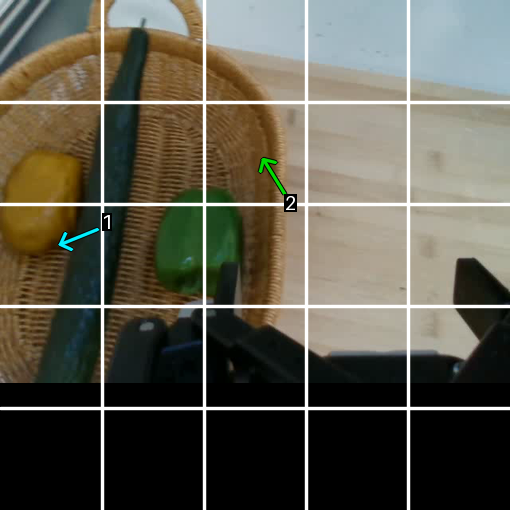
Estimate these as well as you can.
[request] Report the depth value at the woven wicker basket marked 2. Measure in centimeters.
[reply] 43.7
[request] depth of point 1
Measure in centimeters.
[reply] 39.5
